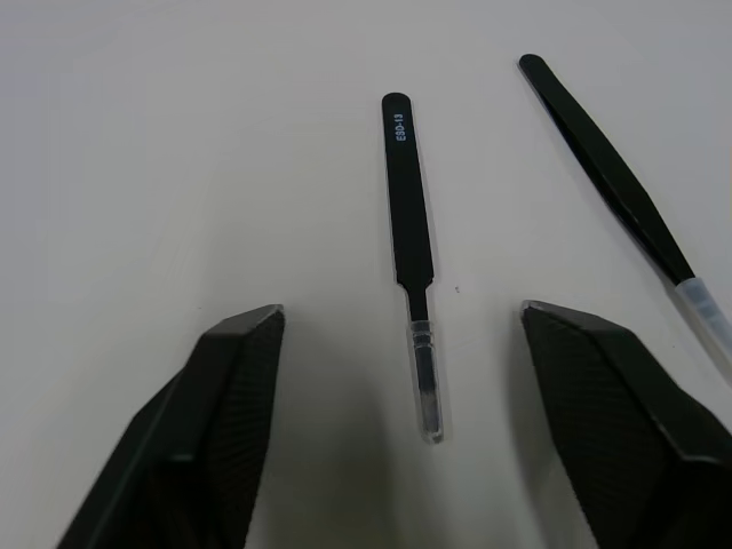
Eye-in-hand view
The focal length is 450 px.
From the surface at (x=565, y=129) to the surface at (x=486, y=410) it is 9.0cm.
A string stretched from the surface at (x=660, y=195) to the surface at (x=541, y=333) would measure 6.8cm.
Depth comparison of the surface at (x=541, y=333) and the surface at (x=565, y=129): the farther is the surface at (x=565, y=129).
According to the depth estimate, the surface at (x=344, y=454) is 8.7cm from the camera.
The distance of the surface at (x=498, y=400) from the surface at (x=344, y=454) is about 3.3cm.
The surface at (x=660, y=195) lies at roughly 12.1cm from the camera.
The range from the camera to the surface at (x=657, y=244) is 11.0cm.
